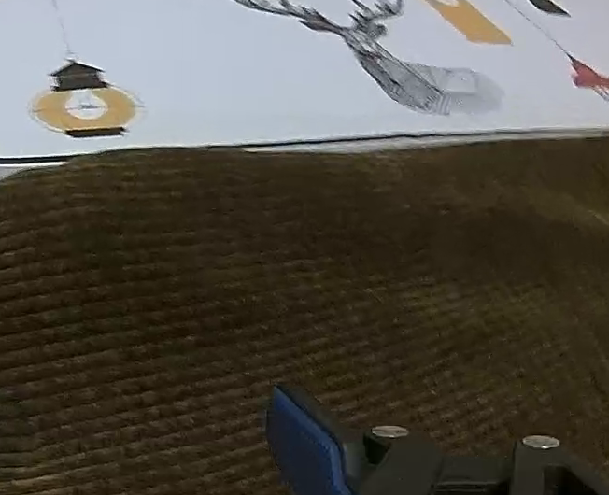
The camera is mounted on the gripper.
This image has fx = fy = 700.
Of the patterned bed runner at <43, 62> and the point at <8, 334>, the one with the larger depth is the patterned bed runner at <43, 62>.
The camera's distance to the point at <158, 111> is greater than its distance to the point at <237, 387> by 16.2cm.
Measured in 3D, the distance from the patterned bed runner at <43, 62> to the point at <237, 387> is 27.7cm.
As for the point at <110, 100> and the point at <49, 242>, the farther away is the point at <110, 100>.
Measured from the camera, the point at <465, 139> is 47.6cm away.
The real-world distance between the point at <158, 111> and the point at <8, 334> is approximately 20.5cm.
